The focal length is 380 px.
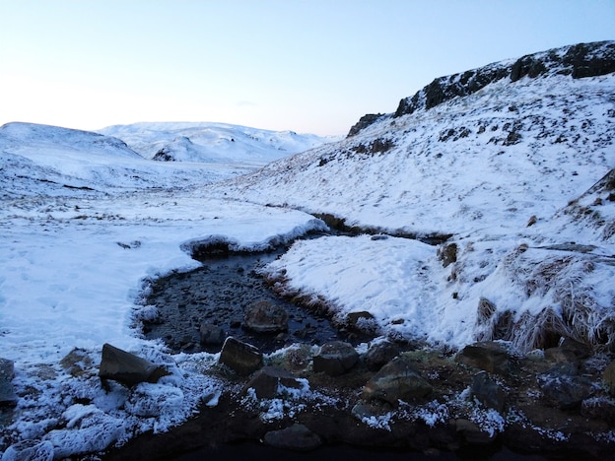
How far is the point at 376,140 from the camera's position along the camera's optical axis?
36283 millimetres

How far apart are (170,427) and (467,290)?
24.9 feet

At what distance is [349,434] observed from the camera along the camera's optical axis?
5.52 meters

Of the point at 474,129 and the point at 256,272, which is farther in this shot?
the point at 474,129

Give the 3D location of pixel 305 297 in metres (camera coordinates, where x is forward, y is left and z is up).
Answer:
(11.79, 0.08, -2.10)

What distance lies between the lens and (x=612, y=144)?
21.8 metres

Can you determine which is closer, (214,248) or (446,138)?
(214,248)

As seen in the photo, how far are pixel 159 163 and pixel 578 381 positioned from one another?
7563cm

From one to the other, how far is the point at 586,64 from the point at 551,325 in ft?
124

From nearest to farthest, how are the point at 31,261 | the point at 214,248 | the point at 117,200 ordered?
the point at 31,261 < the point at 214,248 < the point at 117,200

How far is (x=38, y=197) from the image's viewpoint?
33.1 m

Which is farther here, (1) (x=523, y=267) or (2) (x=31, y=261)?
(2) (x=31, y=261)

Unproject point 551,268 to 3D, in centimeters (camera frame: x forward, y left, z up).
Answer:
(809, -521, -81)

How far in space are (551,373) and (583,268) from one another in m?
2.66

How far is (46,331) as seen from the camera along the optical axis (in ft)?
26.6

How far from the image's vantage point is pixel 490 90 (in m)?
41.5

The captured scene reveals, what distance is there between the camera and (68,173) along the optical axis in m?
49.8

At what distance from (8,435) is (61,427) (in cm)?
58

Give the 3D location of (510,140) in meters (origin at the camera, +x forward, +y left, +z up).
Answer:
(26.24, -14.04, 6.25)

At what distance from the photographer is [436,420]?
5657mm

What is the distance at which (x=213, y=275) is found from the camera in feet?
47.7

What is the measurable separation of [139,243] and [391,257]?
34.9 ft

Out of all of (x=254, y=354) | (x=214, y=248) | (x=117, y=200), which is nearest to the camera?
(x=254, y=354)
